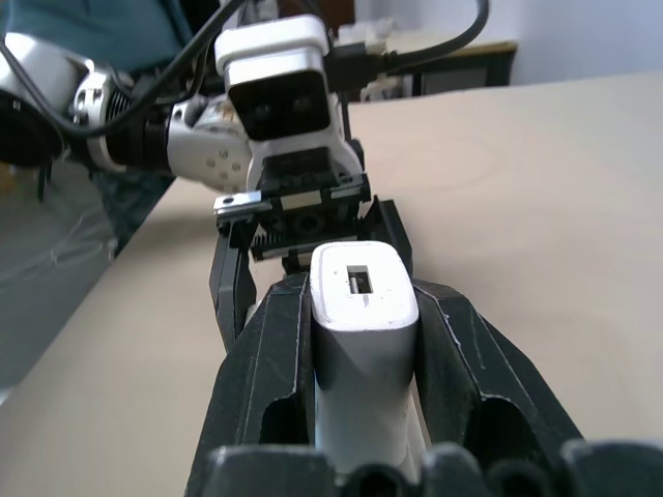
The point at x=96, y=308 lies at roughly 25.5 centimeters from the camera.
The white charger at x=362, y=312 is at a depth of 8.1 centimeters.
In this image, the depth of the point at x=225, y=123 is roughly 27.3 centimeters.
